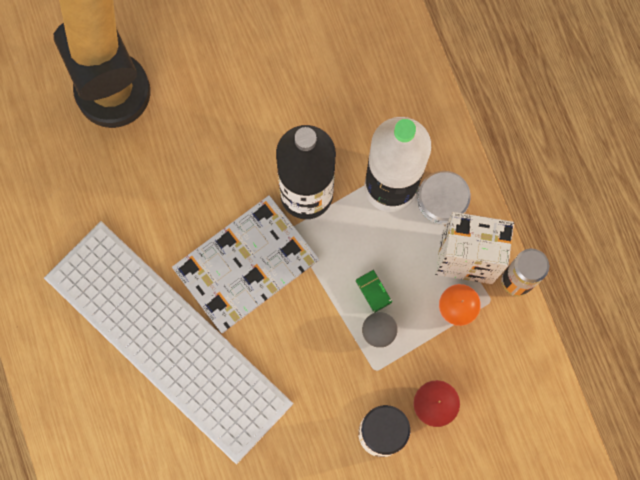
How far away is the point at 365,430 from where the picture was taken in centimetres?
172.0

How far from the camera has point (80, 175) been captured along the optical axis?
1915 millimetres

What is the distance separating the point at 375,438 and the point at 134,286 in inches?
18.25

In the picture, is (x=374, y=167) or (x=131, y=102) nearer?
(x=374, y=167)

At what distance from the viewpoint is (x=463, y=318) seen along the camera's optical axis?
1.815 metres

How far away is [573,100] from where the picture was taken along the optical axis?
8.859ft

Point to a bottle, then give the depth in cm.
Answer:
(396,163), 166.1 cm

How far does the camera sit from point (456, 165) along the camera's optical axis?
1.923 metres

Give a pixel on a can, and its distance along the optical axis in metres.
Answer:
(525,272), 1.748 metres

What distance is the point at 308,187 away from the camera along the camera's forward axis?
5.582ft

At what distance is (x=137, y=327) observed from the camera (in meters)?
1.847

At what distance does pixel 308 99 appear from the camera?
1.946 m

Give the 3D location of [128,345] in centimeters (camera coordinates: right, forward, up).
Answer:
(-30.6, 184.1, -16.9)

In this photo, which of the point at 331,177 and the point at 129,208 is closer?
the point at 331,177

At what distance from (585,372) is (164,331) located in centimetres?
111.7

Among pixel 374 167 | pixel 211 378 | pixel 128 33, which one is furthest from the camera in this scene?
pixel 128 33

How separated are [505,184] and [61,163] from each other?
1132 mm

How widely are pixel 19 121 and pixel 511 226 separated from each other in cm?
83.7

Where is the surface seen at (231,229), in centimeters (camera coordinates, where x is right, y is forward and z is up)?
(-14.5, 188.5, 1.7)
